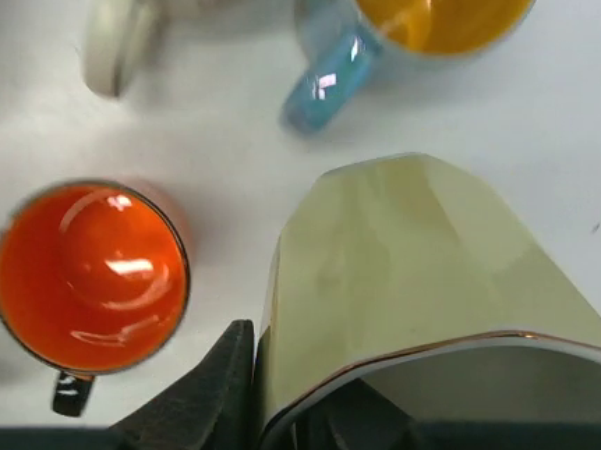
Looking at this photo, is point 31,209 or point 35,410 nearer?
point 31,209

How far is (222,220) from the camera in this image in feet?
1.078

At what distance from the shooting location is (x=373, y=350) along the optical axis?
90mm

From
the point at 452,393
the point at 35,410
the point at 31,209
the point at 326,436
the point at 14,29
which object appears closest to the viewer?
the point at 326,436

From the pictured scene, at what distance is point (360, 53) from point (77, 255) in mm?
196

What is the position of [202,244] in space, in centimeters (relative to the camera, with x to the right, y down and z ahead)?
(-5.9, 1.2, 32.9)

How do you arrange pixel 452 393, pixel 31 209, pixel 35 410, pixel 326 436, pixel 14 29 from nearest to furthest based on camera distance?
pixel 326 436 → pixel 452 393 → pixel 31 209 → pixel 14 29 → pixel 35 410

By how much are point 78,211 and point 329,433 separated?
0.269 metres

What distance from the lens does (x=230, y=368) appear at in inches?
3.97

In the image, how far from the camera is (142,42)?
280mm

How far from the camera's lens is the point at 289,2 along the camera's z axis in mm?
318

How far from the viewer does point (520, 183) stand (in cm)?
35.5

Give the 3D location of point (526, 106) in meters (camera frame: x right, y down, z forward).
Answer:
(0.140, -0.073, 0.349)

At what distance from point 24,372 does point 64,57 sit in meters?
0.186

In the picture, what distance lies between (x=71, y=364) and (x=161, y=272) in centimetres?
8.9

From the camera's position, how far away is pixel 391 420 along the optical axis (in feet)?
0.258

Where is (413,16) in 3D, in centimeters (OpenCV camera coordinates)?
(6.4, -11.9, 32.2)

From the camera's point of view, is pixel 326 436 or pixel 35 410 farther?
pixel 35 410

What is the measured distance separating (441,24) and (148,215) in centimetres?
19.5

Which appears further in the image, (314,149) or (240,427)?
(314,149)

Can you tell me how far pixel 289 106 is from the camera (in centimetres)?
24.4

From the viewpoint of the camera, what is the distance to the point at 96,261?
0.316m

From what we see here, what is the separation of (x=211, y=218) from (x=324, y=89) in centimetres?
12.7
